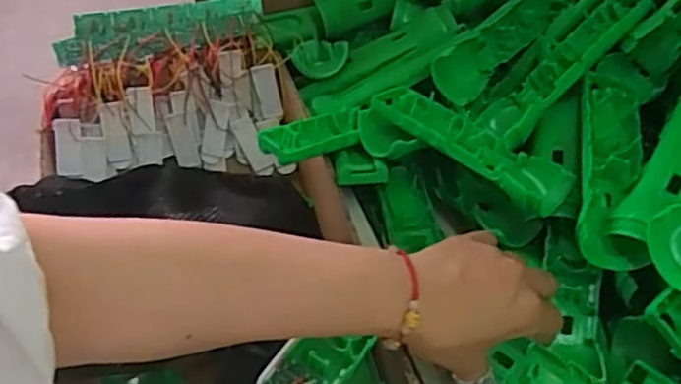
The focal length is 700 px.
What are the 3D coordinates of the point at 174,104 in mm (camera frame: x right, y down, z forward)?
(-144, -76, 605)

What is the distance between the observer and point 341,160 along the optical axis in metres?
0.546

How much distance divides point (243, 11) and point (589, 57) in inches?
12.06

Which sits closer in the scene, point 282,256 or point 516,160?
point 282,256

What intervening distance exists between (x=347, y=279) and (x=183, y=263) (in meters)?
0.083

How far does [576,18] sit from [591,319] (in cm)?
23.6

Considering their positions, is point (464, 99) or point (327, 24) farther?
point (327, 24)

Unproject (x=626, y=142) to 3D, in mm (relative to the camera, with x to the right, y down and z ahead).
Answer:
(201, -35, 491)

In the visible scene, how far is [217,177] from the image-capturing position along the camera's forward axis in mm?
549

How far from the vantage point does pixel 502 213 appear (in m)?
0.558

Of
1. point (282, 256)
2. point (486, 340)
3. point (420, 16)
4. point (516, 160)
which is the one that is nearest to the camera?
point (282, 256)

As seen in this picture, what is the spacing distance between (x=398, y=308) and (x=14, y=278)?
0.186 metres

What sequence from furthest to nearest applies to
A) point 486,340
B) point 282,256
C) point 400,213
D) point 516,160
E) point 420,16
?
1. point 420,16
2. point 400,213
3. point 516,160
4. point 486,340
5. point 282,256

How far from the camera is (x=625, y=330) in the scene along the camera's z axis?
19.50 inches

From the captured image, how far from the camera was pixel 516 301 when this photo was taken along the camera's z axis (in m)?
0.391

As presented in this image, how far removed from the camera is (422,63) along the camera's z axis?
0.588m

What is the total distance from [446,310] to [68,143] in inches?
14.04

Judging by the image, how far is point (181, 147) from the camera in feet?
2.008

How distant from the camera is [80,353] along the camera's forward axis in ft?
1.111

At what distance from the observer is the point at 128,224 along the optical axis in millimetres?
345

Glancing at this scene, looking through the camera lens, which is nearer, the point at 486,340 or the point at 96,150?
the point at 486,340

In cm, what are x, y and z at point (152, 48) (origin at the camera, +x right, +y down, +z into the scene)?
(-16.4, -12.4, 60.6)

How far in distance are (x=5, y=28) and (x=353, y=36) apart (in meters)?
1.129
